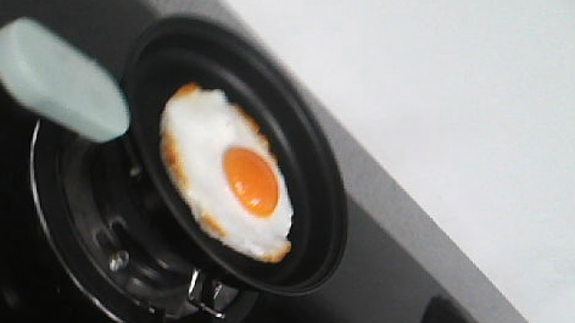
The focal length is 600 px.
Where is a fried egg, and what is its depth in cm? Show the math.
Location: (218, 159)
Edges: (177, 92), (280, 260)
Apparent size = √((280 - 177)² + (260 - 92)²) = 197 px
Physical size ≈ 10.8 cm
Depth = focal length · physical size / apparent size = 600 · 10.8 / 197 = 32.9 cm
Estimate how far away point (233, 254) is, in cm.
31.0
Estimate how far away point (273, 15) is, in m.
0.562
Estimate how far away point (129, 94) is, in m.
0.259
